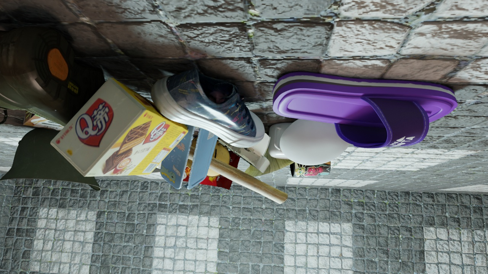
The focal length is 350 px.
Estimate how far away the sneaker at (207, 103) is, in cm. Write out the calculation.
Edges: (152, 86), (264, 132)
Physical size across the view ≈ 18.6 cm
Apparent size = √((264 - 152)² + (132 - 86)²) = 121 px
Distance = focal length × physical size / apparent size = 350 × 18.6 / 121 = 53.8 cm
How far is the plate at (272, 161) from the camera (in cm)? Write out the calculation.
Edges: (249, 175), (288, 159)
Physical size across the view ≈ 10.7 cm
Apparent size = √((288 - 249)² + (175 - 159)²) = 42 px
Distance = focal length × physical size / apparent size = 350 × 10.7 / 42 = 89.2 cm
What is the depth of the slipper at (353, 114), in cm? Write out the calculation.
Edges: (273, 90), (457, 106)
Physical size across the view ≈ 26.6 cm
Apparent size = √((457 - 273)² + (106 - 90)²) = 185 px
Distance = focal length × physical size / apparent size = 350 × 26.6 / 185 = 50.3 cm
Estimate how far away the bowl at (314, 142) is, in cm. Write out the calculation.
Edges: (281, 136), (349, 145)
Physical size across the view ≈ 13.5 cm
Apparent size = √((349 - 281)² + (145 - 136)²) = 69 px
Distance = focal length × physical size / apparent size = 350 × 13.5 / 69 = 68.5 cm
